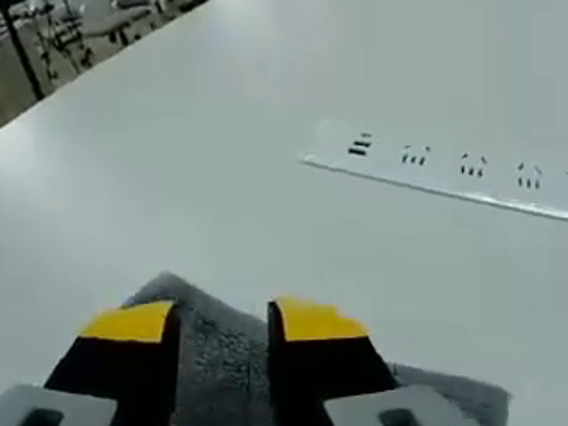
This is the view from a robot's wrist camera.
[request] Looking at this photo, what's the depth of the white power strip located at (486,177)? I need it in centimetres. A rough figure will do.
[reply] About 23 cm
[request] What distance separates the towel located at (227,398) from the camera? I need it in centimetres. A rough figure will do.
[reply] About 16 cm
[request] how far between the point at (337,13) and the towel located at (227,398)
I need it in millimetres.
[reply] About 514 mm
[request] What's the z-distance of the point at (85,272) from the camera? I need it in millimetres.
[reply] About 230 mm
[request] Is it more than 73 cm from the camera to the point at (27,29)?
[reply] Yes
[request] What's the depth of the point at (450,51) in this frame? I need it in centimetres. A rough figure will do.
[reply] About 36 cm
